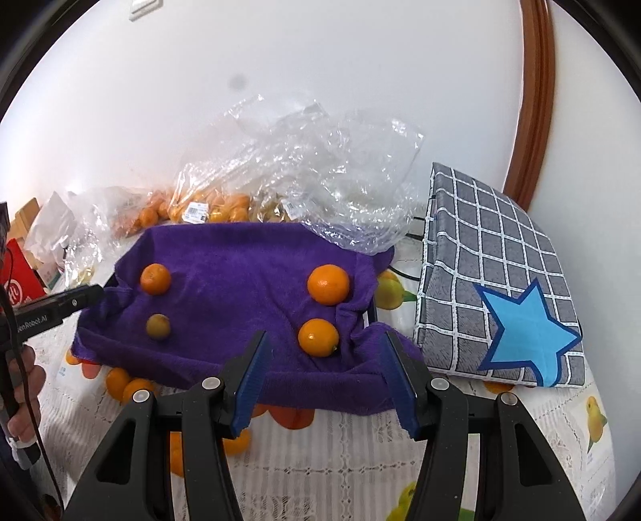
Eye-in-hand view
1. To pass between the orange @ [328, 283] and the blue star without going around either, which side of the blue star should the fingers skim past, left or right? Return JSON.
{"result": "left"}
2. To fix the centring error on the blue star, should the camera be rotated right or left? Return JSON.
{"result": "right"}
